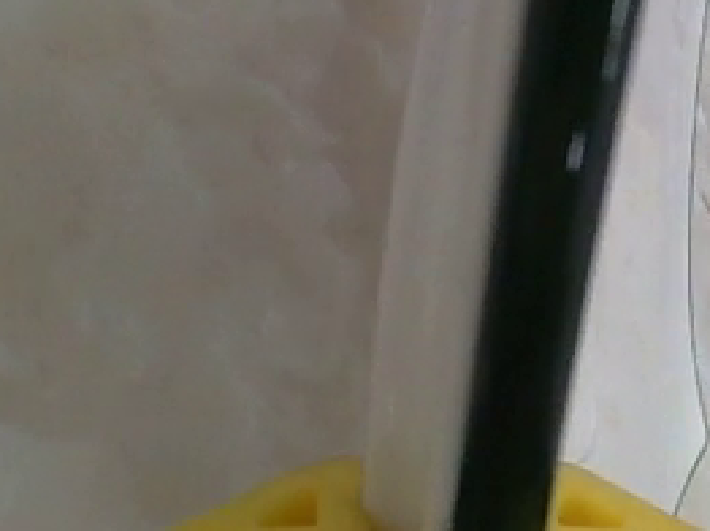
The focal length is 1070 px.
From the camera's point of view, is the square plate at 592,17 more than 6.8 centimeters away?
No
Tell which is farther away: the surface at 74,304 or the surface at 402,66.
The surface at 402,66
Is the gap between the camera and the surface at 380,174 smaller than 30 centimeters?
Yes
Estimate the camera's range to the surface at 380,272. Report lengths in cm.
Approximately 24.8 centimeters
Would you say the surface at 63,123 sits under 29 centimeters away from the camera?
Yes
Which of the two, the surface at 39,280 or the surface at 247,125, is further from the camera?
The surface at 247,125
